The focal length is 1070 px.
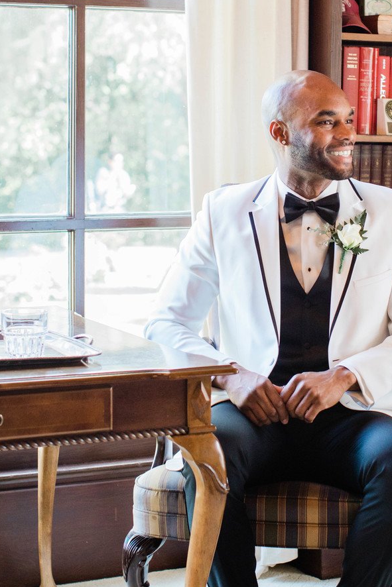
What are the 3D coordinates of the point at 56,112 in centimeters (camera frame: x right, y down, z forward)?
(-42, -55, 322)

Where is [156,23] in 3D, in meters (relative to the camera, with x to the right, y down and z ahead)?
(-0.13, -0.84, 3.29)

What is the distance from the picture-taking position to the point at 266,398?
246 cm

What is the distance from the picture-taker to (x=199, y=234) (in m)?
2.75

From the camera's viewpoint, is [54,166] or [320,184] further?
[54,166]

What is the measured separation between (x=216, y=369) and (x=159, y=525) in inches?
19.2

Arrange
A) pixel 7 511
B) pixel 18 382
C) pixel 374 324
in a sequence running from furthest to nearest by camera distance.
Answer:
pixel 7 511 > pixel 374 324 > pixel 18 382

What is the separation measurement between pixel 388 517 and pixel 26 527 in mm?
1245

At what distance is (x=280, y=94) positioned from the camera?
275 cm

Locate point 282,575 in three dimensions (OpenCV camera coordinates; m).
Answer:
(0.26, 0.84, 3.27)

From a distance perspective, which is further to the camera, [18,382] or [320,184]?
[320,184]

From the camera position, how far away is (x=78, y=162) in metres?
3.24

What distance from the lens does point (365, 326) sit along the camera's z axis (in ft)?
8.57

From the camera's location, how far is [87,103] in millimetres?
3244

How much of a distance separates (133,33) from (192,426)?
1.56 metres

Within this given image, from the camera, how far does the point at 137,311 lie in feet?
11.1

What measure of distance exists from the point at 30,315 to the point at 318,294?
2.47ft

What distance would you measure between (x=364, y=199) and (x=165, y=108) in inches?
34.3

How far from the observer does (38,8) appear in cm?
316

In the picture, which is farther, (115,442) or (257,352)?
(115,442)

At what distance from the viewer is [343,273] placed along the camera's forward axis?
262cm

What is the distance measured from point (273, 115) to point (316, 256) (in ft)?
1.29

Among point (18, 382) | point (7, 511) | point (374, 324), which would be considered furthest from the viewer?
point (7, 511)
